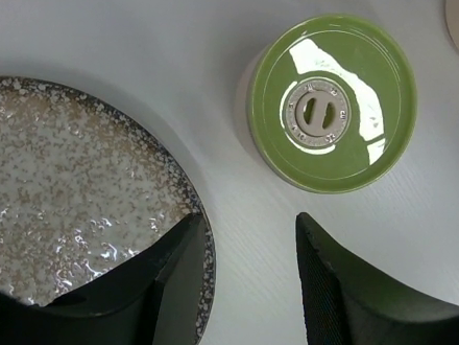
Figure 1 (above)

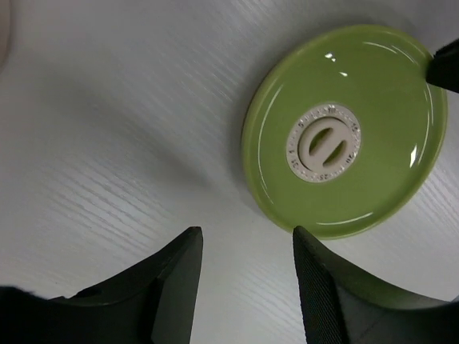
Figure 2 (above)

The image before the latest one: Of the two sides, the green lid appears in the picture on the right.
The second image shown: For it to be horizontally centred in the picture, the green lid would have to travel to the left.
